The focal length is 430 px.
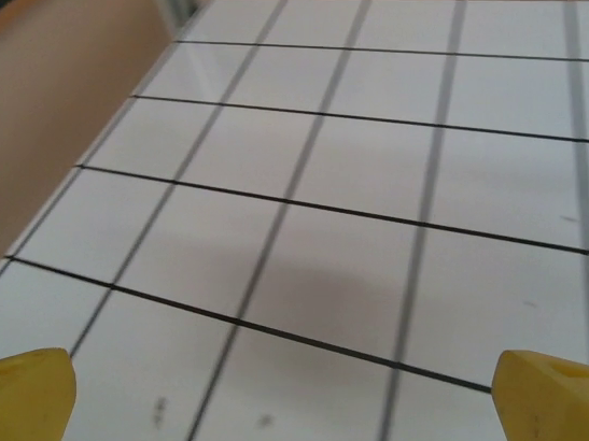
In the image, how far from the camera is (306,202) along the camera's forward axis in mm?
322

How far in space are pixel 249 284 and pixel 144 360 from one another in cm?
8.1

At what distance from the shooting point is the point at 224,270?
0.968 ft

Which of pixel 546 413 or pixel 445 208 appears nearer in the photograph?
pixel 546 413

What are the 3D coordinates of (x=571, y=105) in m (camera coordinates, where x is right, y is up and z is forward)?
(0.220, 0.091, 0.344)

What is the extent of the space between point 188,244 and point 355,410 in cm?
16.2

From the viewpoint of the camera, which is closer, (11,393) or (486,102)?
(11,393)

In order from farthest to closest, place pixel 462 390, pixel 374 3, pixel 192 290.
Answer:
pixel 374 3, pixel 192 290, pixel 462 390

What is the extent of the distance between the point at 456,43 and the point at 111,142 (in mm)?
343

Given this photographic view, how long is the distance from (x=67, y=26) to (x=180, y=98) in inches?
5.09

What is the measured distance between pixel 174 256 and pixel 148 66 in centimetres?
31.5

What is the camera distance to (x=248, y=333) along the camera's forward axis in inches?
10.45

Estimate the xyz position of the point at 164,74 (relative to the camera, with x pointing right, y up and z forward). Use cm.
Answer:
(-14.0, 15.7, 45.0)

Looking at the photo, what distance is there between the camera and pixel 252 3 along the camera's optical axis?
0.51m

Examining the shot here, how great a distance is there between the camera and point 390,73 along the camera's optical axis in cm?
39.8

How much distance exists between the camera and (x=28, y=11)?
36.8 centimetres

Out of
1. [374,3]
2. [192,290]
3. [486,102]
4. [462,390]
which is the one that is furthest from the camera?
[374,3]

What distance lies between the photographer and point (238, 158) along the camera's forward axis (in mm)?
359

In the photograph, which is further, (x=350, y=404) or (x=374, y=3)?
(x=374, y=3)

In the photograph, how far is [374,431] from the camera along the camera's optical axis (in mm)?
224

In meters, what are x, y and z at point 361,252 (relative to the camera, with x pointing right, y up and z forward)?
(0.045, -0.021, 0.290)

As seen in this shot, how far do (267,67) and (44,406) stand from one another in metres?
0.40

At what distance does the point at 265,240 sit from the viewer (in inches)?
12.06
